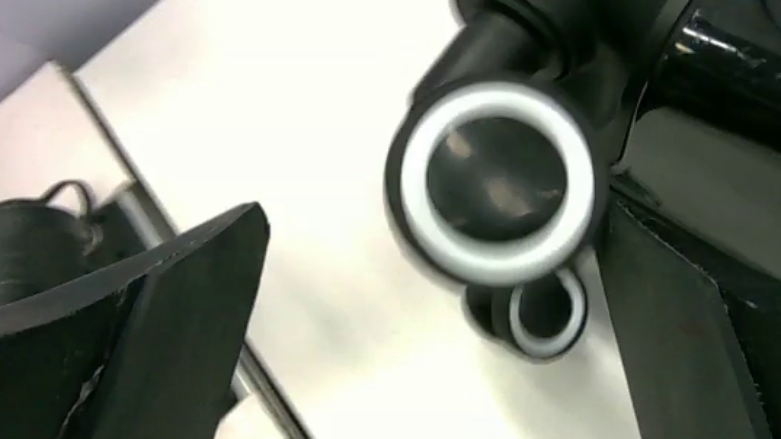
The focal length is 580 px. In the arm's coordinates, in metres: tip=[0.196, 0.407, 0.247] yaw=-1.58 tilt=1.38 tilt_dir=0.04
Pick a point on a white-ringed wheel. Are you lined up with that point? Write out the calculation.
White-ringed wheel: pixel (490, 179)
Going straight down, the gripper lands at: (429, 212)
Offset right in the image ≈ 0.020 m
Offset up in the image ≈ -0.002 m
Image right, in the arm's axes = (cos(yaw), sin(yaw)) = (cos(-1.58), sin(-1.58)) = (-0.009, -1.000)
Image up, in the arm's axes = (-sin(yaw), cos(yaw)) = (1.000, -0.009)
Move = offset right · image right + offset up · image up = 0.020 · (-0.009, -1.000) + (-0.002) · (1.000, -0.009) = (-0.002, -0.020) m
New position = tip + move = (0.196, 0.407) + (-0.002, -0.020) = (0.194, 0.387) m
Distance to move = √((-0.002)² + (-0.020)²) = 0.02010 m
Lined up (within 0.02 m)? 0.02010 ≥ 0.02, so no
